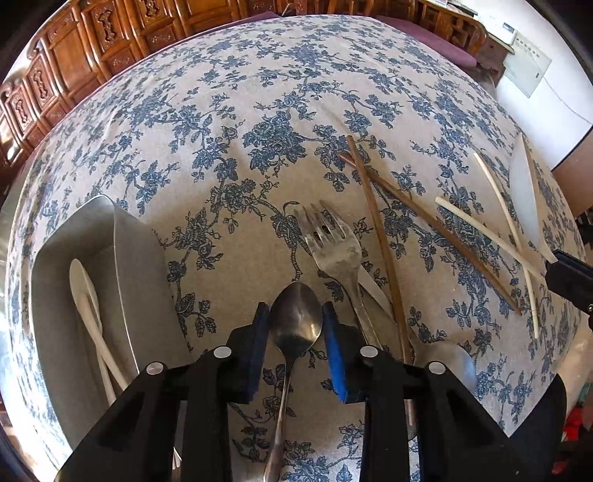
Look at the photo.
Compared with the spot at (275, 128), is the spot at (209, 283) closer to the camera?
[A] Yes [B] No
[A]
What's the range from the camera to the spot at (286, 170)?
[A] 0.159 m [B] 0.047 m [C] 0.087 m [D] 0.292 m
[A]
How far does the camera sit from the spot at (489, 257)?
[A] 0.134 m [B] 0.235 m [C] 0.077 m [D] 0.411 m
[A]
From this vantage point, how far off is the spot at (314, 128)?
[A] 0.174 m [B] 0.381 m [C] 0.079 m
[A]
